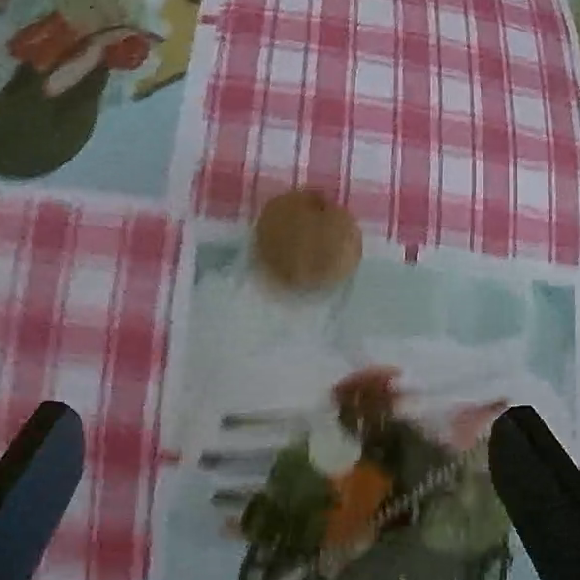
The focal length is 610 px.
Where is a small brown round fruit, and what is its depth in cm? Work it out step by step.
Position in the image: (308, 236)
Endpoints: (252, 240), (361, 240)
Span in pixels = 361 - 252 = 109 px
Actual span ≈ 2.7 cm
Depth = focal length · actual span / span in pixels = 610 · 2.7 / 109 = 15.1 cm
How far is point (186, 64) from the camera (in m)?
0.172
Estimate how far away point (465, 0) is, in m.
0.194
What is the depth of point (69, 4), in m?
0.172
